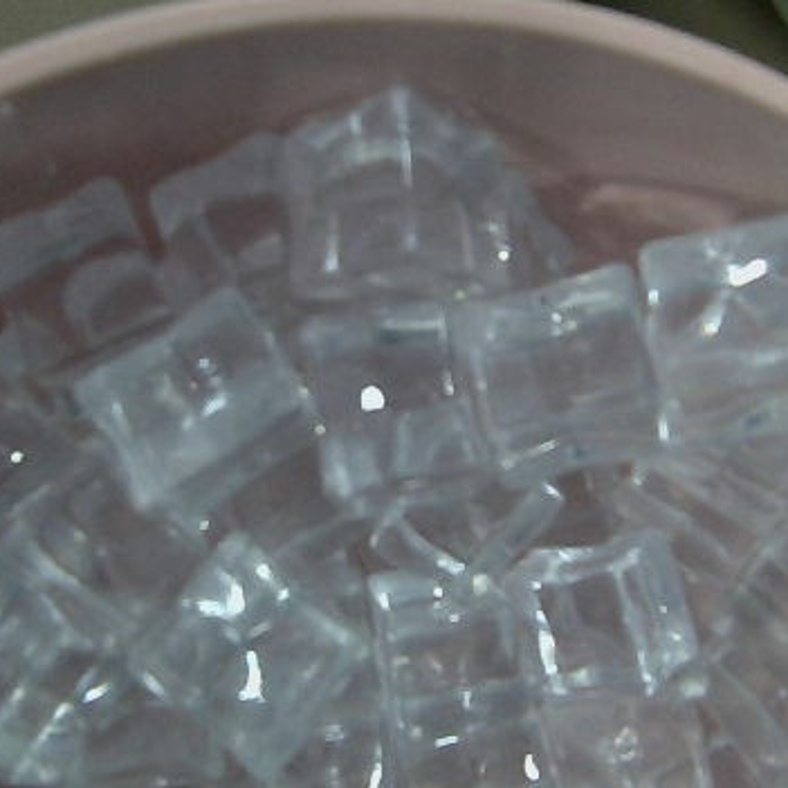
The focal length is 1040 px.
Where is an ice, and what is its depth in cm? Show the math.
Pixel: (553, 358)
Opposite edges: (539, 291), (576, 467)
Size in the image = sqrt((576 - 539)^2 + (467 - 291)^2) = 180 px
Real size ≈ 2.5 cm
Distance = focal length * real size / size in the image = 1040 * 2.5 / 180 = 14.4 cm
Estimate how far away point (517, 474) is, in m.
0.143
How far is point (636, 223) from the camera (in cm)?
13.9
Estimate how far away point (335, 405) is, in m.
0.137
